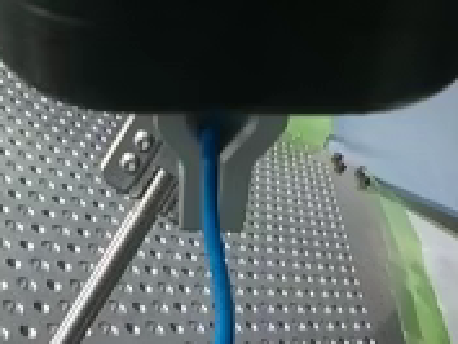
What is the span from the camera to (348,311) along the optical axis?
0.499 meters

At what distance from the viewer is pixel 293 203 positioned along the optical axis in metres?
0.637

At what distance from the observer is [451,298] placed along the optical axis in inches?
25.53

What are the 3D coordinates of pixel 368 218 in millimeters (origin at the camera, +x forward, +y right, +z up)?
(716, 124, -41)

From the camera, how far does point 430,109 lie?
1.150m

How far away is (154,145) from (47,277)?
16.4 cm

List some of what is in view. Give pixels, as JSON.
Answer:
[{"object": "blue cable", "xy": [218, 326]}]

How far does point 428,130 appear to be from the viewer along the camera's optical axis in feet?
3.529

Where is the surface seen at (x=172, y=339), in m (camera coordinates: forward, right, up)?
(0.355, -0.026, -0.076)

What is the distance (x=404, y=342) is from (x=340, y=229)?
15.0 cm

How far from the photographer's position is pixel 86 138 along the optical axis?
0.513m

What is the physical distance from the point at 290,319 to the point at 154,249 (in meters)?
0.087

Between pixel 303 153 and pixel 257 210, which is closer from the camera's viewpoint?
pixel 257 210

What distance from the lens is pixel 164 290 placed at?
0.393 m

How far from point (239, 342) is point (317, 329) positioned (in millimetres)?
79

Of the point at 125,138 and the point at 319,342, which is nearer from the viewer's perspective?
the point at 125,138

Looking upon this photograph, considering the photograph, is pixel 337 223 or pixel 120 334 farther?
pixel 337 223

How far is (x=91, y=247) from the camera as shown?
1.289 ft
